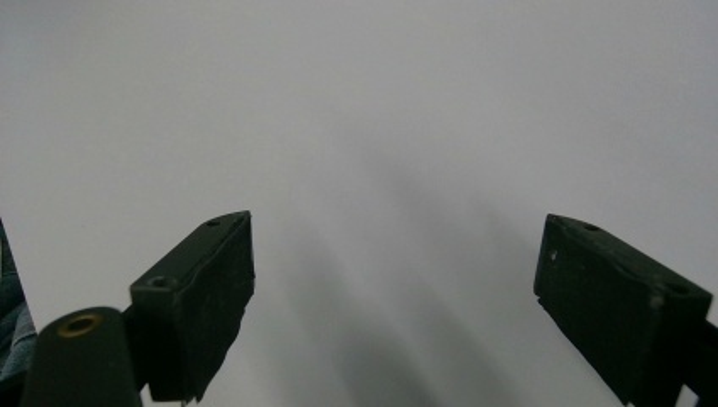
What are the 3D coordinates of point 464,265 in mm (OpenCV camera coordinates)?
(44, 25, 150)

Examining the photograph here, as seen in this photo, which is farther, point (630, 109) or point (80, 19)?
point (80, 19)

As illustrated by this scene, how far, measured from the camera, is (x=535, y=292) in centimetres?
10.5

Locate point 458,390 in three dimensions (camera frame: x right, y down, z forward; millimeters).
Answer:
(36, 68, 134)

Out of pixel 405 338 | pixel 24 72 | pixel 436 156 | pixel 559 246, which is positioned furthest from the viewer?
pixel 24 72

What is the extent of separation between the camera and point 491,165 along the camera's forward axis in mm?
170

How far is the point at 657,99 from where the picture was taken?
0.186 meters

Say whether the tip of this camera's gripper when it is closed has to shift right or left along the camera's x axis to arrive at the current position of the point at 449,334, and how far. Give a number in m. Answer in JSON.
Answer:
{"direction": "right", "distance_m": 0.026}

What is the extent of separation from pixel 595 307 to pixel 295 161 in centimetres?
13.1

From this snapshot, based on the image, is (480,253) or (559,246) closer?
(559,246)

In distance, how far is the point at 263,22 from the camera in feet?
0.734

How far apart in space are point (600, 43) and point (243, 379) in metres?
0.246

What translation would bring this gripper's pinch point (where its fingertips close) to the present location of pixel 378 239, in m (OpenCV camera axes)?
(0.000, 0.009, 0.042)

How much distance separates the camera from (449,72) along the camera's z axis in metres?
0.197

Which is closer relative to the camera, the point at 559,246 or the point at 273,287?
the point at 559,246

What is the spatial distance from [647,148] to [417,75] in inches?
4.58

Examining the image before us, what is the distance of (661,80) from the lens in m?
0.191

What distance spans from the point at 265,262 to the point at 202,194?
0.045 metres

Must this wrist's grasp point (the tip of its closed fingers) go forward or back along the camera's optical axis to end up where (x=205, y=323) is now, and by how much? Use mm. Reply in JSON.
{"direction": "back", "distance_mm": 40}

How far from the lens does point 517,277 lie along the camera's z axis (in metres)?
0.150

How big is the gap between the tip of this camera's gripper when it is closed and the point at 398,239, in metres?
0.044

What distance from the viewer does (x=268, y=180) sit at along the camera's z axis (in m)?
0.169

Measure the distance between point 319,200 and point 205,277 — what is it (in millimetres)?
93

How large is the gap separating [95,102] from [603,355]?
24.6 cm

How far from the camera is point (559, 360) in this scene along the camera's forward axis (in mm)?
137

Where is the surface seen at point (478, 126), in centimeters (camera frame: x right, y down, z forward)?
(5.9, -3.7, 17.9)

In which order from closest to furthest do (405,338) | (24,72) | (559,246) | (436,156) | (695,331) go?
(695,331), (559,246), (405,338), (436,156), (24,72)
